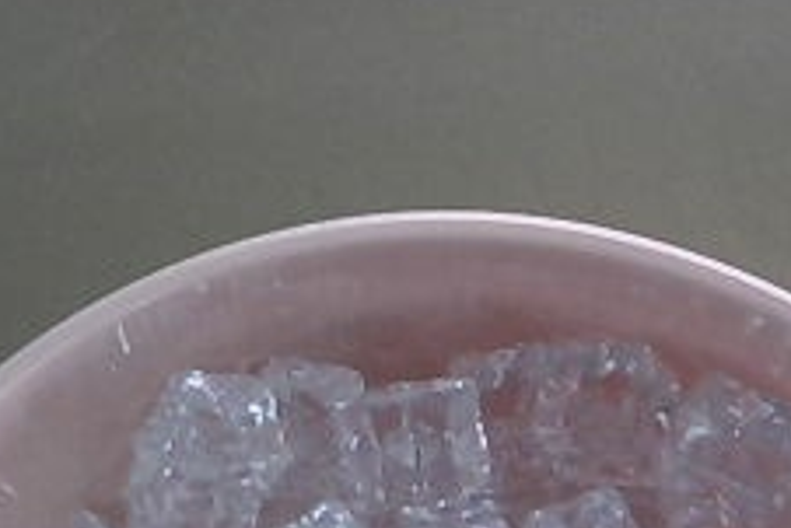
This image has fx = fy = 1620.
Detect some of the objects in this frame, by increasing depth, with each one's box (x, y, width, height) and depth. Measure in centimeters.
1. clear plastic ice cube: [462, 343, 214, 161], 26.9 cm
2. clear plastic ice cube: [368, 378, 122, 129], 27.0 cm
3. clear plastic ice cube: [259, 360, 126, 161], 27.1 cm

